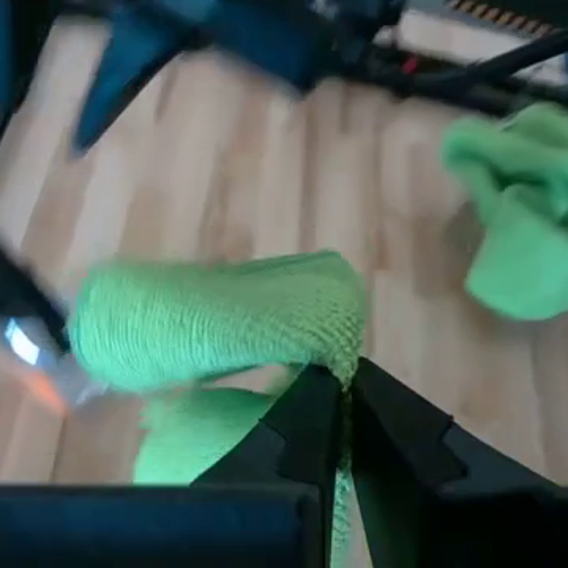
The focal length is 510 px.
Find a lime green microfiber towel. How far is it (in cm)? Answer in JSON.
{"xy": [537, 164], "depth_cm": 48.5}
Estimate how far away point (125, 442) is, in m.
0.427
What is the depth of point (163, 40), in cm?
18.1
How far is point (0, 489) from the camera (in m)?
0.036
